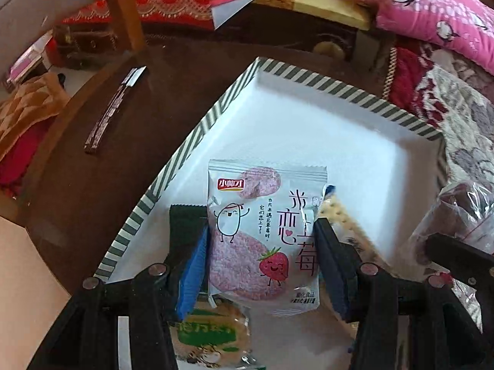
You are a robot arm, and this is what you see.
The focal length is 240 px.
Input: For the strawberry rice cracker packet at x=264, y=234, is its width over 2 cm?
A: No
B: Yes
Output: B
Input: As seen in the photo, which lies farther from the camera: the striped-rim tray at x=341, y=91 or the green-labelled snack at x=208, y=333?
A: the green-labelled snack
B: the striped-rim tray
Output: B
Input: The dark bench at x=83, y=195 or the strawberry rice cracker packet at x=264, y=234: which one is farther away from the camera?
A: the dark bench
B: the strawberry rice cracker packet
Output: A
